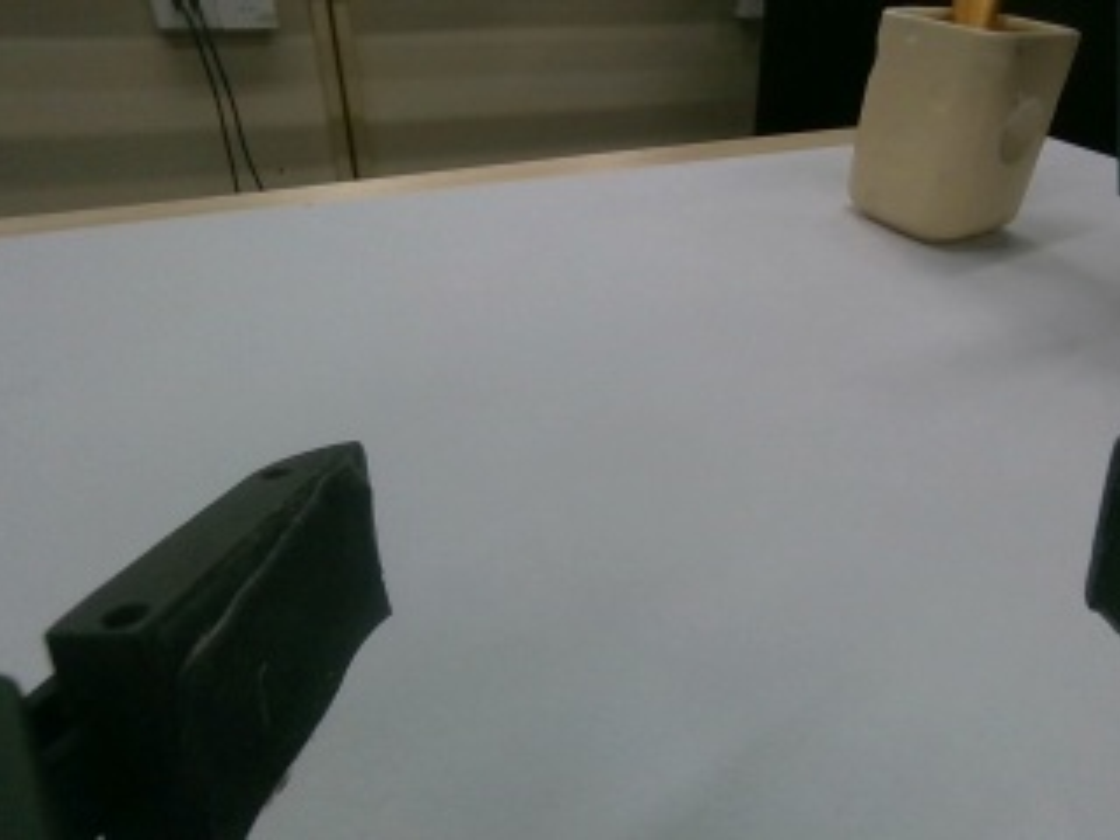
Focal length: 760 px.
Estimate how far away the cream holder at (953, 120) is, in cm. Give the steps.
Actual size ≈ 10.1 cm
Edge pixels: (865, 90), (1041, 148)
Size in the image = √((1041 - 865)² + (148 - 90)²) = 185 px
Distance from the camera = focal length × actual size / size in the image = 760 × 10.1 / 185 = 41.5 cm
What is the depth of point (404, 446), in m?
0.25
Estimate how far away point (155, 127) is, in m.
1.22
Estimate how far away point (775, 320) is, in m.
0.34
